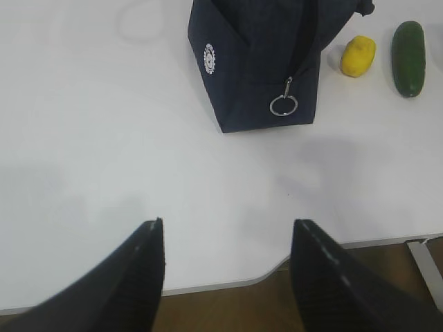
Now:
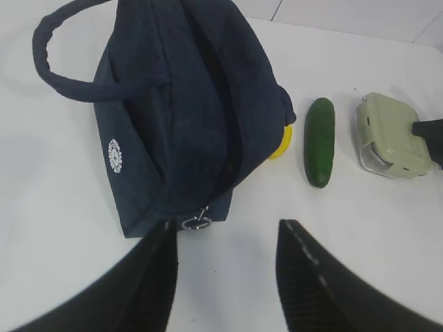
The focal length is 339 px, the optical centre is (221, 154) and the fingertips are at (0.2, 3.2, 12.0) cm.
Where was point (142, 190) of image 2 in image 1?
[233, 70]
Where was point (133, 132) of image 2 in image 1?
[221, 20]
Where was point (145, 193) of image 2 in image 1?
[235, 70]
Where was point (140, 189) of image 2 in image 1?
[231, 71]
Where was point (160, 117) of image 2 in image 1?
out of view
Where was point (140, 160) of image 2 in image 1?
[229, 42]
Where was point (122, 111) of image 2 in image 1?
[211, 5]
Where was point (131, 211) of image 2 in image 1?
[224, 100]
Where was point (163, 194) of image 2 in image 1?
[249, 58]
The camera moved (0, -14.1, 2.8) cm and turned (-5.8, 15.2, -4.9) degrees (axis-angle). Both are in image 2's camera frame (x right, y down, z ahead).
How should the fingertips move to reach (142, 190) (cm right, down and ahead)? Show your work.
Same point in image 1: (233, 70)
Lens distortion: small
With the camera's turn undone = (233, 70) rotated by (5.8, -15.2, 4.9) degrees = (150, 27)
Parallax in y = 27 − 190 = -163 px
Pixels from centre = 27 − 154 = -127 px
Depth = (focal length × move down − pixels from centre × move ahead) / parallax = (339 × (-14.1) − (-127) × 2.8) / (-163) = (-4779.9 − (-355.6)) / (-163) = -4424.3 / (-163) = 27.1 cm
Right of the camera = (x − centre x) × depth / focal length = (142 − 221) × 27.1 / 339 = -6.3 cm
Down from the camera = (y − centre y) × depth / focal length = (190 − 154) × 27.1 / 339 = 2.9 cm
From the fingertips = (right, down, depth) − fingertips = (-6.3, 2.9, 27.1) − (0.2, 3.2, 12.0) = (-6.5, -0.3, 15.1) cm
Between the fingers? no
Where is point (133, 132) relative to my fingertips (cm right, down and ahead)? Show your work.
Same point in image 1: (221, 20)
Lens distortion: small
With the camera's turn undone = (221, 20) rotated by (5.8, -15.2, 4.9) degrees = (141, -30)
Parallax in y = -30 − 132 = -162 px
Pixels from centre = -30 − 154 = -184 px
Depth = (focal length × move down − pixels from centre × move ahead) / parallax = (339 × (-14.1) − (-184) × 2.8) / (-162) = (-4779.9 − (-515.2)) / (-162) = -4264.7 / (-162) = 26.3 cm
Right of the camera = (x − centre x) × depth / focal length = (133 − 221) × 26.3 / 339 = -6.8 cm
Down from the camera = (y − centre y) × depth / focal length = (132 − 154) × 26.3 / 339 = -1.7 cm
From the fingertips = (right, down, depth) − fingertips = (-6.8, -1.7, 26.3) − (0.2, 3.2, 12.0) = (-7.0, -4.9, 14.3) cm
Between the fingers? no
